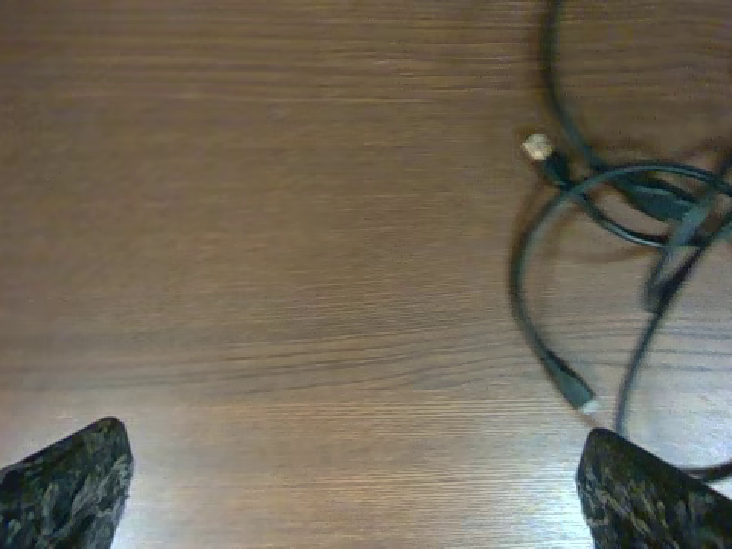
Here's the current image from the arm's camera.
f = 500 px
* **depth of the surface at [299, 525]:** 31 cm.
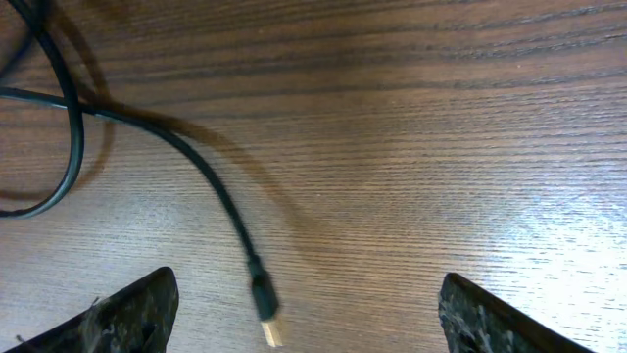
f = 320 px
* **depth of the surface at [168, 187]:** 17 cm.
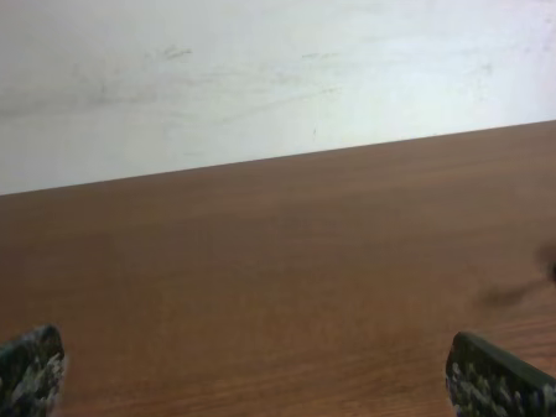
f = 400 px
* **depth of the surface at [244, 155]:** 63 cm.
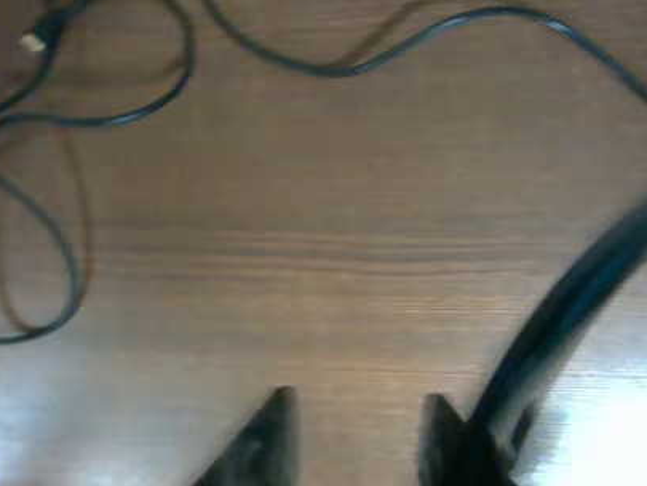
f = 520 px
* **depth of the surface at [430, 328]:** 37 cm.
